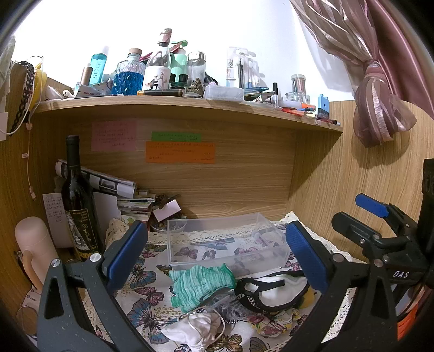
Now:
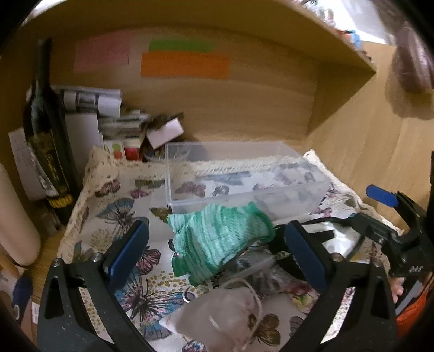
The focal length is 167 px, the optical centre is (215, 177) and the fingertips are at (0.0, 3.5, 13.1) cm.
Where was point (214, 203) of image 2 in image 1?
[198, 264]
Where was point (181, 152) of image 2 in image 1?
[179, 225]
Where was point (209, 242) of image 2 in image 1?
[194, 287]
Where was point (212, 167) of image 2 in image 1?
[203, 235]
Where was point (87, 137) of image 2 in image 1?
[109, 212]
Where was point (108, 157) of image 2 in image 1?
[125, 226]
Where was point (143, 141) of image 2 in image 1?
[150, 216]
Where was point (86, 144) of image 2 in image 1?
[108, 216]
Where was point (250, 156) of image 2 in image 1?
[235, 226]
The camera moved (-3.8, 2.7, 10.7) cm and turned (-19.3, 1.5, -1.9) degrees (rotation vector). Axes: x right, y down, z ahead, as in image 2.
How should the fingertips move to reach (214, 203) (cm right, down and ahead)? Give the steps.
In image 1: (198, 264)
Lens distortion: too large to triangulate
Depth by eye: about 18.7 cm
Right of the camera = (x - centre x) * depth / focal length = (214 - 215) * 18.7 / 167 = -0.1 cm
Down from the camera = (y - centre y) * depth / focal length = (203 - 177) * 18.7 / 167 = 2.9 cm
Offset = (right, down, depth) - fingertips = (-0.1, 2.9, 18.7) - (0.0, 3.5, 13.1) = (-0.1, -0.6, 5.6) cm
Between the fingers? no
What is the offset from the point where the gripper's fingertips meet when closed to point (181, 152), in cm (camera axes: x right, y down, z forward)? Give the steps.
In image 1: (179, 225)
Lens distortion: too large to triangulate
Depth by eye: about 30.4 cm
Right of the camera: about -6.4 cm
Down from the camera: about -4.7 cm
Offset = (right, down, depth) - fingertips = (-6.4, -4.7, 30.4) - (0.0, 3.5, 13.1) = (-6.4, -8.2, 17.3) cm
Between the fingers? no
